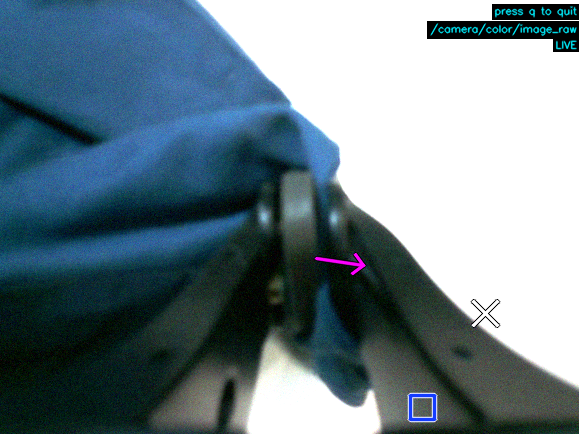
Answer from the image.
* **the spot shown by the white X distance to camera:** 229 mm.
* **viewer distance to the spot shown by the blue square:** 59 mm.
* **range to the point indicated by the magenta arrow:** 82 mm.
